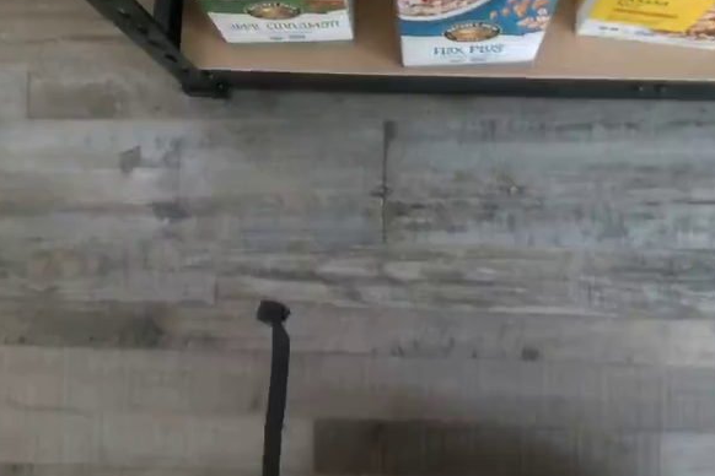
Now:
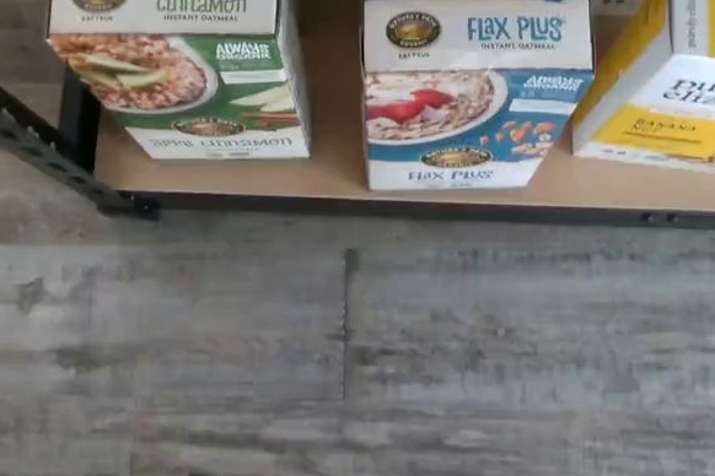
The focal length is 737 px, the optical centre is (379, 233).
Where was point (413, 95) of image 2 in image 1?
out of view
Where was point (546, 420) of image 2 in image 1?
[549, 260]
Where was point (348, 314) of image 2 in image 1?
[386, 175]
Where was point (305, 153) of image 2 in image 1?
[349, 36]
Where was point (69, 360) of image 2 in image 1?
[163, 212]
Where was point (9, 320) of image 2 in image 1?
[114, 180]
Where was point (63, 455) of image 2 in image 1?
[162, 285]
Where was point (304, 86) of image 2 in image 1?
out of view
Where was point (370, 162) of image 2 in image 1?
[402, 38]
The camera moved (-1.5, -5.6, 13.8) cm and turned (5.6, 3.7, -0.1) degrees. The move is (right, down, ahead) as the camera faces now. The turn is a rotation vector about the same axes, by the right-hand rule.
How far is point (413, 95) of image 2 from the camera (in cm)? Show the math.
Match in image 1: out of view, so can't triangulate
Depth ≈ 42.0 cm
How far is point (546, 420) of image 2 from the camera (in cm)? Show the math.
Match in image 1: (549, 260)
Lens distortion: small
Corrected for the turn = (549, 260) rotated by (-5.6, -3.7, 0.1) degrees = (501, 332)
Parallax in y = 332 - 420 = -88 px
Pixels from centre = 332 - 233 = 99 px
Depth = (focal length * move down - pixels from centre * move ahead) / parallax = (737 * (-5.6) - 99 * 13.8) / (-88) = (-4127.2 - 1366.2) / (-88) = -5493.4 / (-88) = 62.4 cm
